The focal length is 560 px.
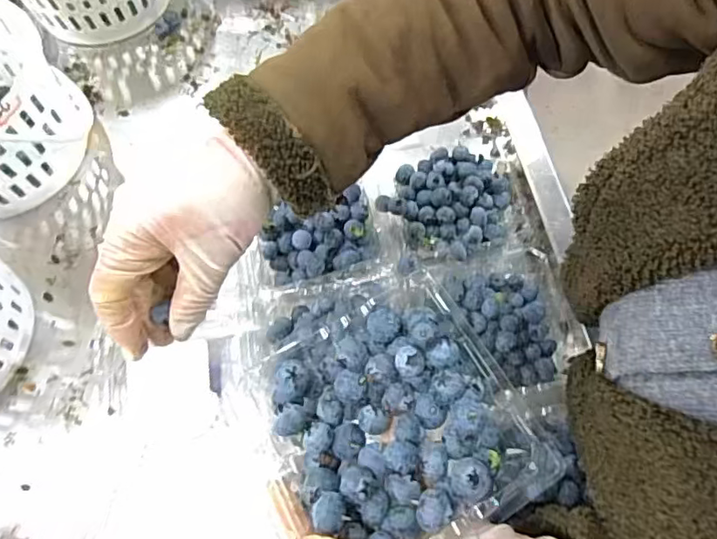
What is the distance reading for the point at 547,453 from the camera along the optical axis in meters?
0.40

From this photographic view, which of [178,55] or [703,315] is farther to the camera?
[178,55]

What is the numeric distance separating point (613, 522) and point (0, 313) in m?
0.43

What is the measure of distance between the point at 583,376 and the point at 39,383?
0.41 metres

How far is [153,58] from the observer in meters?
0.60

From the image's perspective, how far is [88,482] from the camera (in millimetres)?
450

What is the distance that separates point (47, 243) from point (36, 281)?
0.114 feet

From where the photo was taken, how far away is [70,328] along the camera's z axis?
49.3 centimetres

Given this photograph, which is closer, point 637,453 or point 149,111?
point 637,453

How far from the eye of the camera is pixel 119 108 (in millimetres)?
578

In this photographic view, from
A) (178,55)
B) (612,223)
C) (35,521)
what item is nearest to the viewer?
(612,223)

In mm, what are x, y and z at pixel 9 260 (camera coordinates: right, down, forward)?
(-304, -10, 515)

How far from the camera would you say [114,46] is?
603 millimetres

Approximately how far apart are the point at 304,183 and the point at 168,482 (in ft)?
0.93

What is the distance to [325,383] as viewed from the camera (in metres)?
0.30

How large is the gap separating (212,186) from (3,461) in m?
0.32

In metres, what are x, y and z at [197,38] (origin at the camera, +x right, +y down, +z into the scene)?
(-0.175, -0.254, 0.606)

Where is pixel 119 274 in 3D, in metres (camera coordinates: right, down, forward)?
(-0.113, 0.001, 0.276)

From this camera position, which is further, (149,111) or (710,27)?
(149,111)

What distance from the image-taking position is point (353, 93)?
273 mm

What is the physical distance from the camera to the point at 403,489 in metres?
0.26

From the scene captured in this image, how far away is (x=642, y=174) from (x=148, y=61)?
0.53 meters

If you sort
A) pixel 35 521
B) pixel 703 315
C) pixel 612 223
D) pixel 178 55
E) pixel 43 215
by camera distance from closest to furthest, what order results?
pixel 703 315 → pixel 612 223 → pixel 35 521 → pixel 43 215 → pixel 178 55
